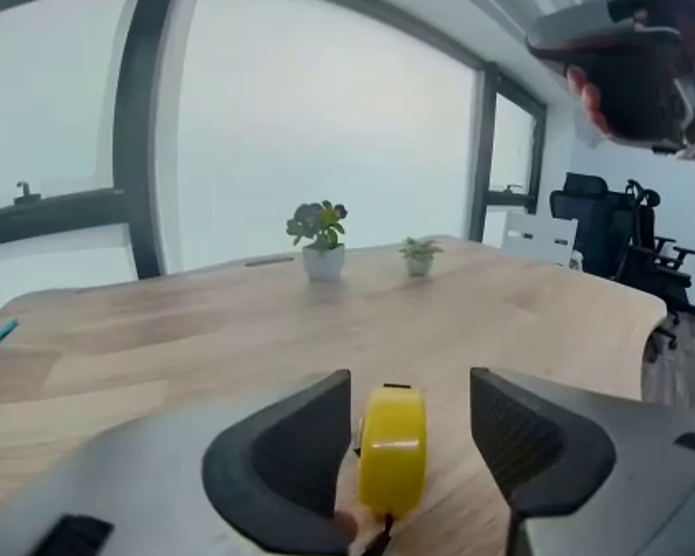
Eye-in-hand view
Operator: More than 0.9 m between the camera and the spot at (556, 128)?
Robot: Yep
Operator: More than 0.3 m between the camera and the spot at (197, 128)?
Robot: Yep
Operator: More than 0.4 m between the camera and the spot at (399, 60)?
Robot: Yep
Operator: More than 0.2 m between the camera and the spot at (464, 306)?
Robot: Yep
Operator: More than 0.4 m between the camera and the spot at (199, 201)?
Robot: Yep
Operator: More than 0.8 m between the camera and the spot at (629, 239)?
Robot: Yep
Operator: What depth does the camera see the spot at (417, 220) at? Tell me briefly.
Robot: 1.302 m, roughly.
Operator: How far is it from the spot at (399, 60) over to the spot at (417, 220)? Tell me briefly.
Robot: Roughly 0.839 m.
